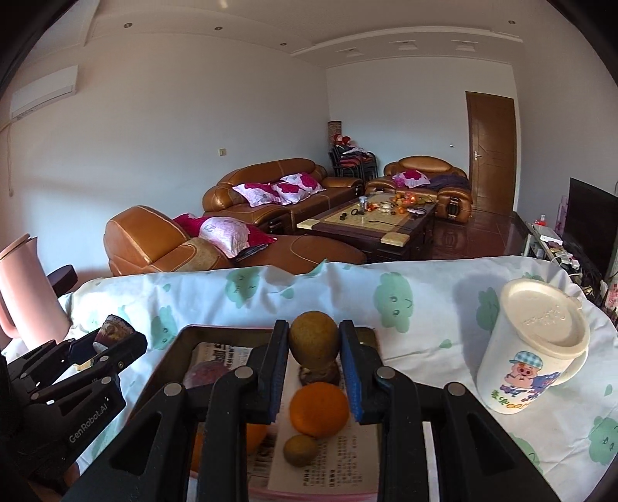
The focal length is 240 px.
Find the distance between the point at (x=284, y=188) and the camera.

Approx. 9 feet

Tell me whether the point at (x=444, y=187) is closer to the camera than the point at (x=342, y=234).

No

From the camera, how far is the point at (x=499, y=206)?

Approx. 10 feet

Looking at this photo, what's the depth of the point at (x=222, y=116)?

Approx. 8 feet

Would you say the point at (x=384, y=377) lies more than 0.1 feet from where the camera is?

Yes

